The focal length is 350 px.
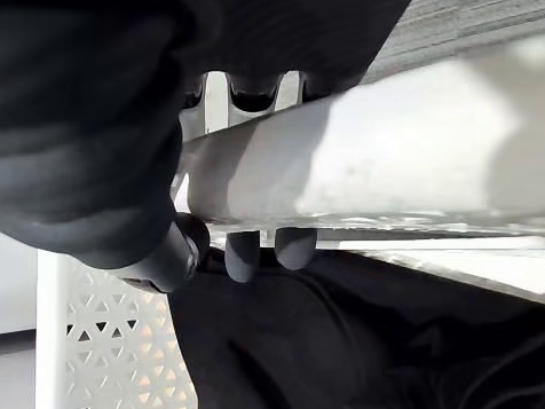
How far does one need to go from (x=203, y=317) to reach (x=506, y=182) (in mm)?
168

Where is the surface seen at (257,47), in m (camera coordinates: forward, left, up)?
(0.064, 0.003, 0.028)

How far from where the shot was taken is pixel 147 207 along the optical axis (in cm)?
6.4

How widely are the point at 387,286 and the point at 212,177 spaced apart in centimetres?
11.4

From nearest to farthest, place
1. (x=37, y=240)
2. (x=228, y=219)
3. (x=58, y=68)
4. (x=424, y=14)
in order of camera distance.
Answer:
(x=58, y=68) → (x=37, y=240) → (x=228, y=219) → (x=424, y=14)

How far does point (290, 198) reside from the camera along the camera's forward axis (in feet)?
0.31

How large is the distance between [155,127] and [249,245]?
98 millimetres

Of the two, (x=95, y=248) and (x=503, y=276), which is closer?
(x=95, y=248)

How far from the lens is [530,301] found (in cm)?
15.5

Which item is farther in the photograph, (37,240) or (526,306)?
(526,306)

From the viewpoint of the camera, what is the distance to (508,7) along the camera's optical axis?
549 mm

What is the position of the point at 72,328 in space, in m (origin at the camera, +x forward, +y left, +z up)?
(0.189, 0.117, -0.072)

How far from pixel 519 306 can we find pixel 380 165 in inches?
4.95

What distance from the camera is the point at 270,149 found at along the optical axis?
0.308 ft

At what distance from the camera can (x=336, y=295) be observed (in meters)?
0.18

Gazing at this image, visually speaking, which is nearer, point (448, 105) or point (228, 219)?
point (448, 105)

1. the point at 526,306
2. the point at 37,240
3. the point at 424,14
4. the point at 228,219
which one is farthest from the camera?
the point at 424,14

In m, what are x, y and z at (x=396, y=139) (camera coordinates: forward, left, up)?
(0.072, -0.024, 0.013)

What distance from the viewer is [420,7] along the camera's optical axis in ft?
2.04

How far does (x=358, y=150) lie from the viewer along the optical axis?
78 millimetres

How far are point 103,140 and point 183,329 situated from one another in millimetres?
170

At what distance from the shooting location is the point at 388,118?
7.3 cm

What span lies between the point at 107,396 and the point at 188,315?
0.255 ft
